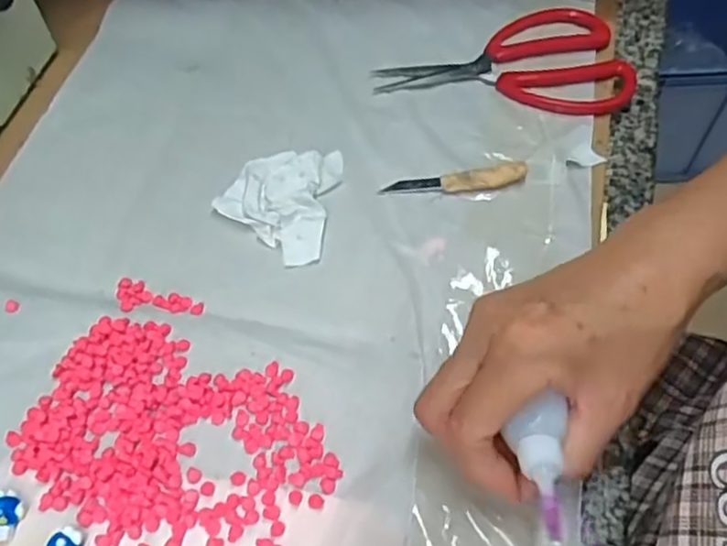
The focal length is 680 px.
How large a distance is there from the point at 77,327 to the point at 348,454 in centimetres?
16.2

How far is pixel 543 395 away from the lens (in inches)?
10.54

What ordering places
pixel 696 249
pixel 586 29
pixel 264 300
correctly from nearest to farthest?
pixel 696 249, pixel 264 300, pixel 586 29

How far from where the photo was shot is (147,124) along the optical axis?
0.450 m

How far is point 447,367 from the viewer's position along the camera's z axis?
0.288 metres

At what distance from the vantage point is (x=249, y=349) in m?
0.350

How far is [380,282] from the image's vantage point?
371mm

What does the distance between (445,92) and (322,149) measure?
0.300 feet

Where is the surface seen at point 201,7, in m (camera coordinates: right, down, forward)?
(-0.123, -0.202, 0.516)

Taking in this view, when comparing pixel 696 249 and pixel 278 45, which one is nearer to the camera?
pixel 696 249

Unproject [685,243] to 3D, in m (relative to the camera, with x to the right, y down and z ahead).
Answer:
(0.137, -0.013, 0.288)

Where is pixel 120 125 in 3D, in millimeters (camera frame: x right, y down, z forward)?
(-162, -98, 451)

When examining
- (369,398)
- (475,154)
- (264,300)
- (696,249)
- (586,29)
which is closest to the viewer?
(696,249)

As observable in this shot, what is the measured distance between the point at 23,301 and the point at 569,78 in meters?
0.364

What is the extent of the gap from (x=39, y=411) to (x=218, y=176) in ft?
0.548

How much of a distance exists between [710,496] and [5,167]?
432 millimetres

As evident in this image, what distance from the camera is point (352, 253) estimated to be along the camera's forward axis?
0.380 metres

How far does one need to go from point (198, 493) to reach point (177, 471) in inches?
0.59

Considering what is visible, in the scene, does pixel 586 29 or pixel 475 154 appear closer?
pixel 475 154

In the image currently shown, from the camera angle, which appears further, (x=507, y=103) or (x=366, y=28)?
(x=366, y=28)

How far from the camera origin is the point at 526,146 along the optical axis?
0.418 metres

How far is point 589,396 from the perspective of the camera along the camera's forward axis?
0.270 metres

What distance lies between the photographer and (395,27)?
0.483m
